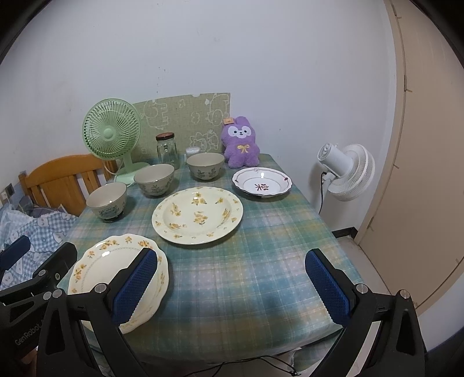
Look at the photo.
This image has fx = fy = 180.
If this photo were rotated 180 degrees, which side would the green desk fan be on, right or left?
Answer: Right
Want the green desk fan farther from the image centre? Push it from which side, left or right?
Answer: Right
